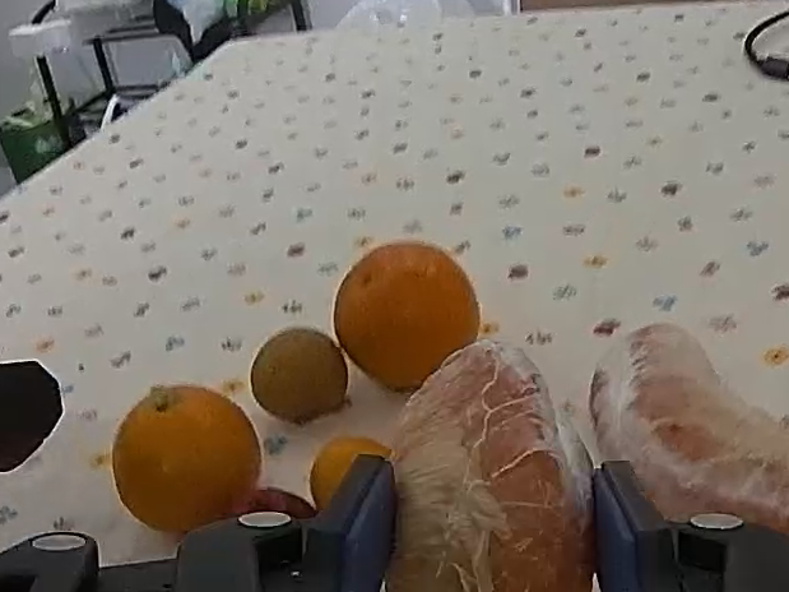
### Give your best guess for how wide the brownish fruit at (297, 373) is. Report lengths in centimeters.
Around 2.8 cm across.

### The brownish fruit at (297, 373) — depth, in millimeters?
Looks like 255 mm.

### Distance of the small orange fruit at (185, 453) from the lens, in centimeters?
The camera is 21.5 cm from the small orange fruit at (185, 453).

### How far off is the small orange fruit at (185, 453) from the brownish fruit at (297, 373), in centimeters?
Roughly 4.7 cm.

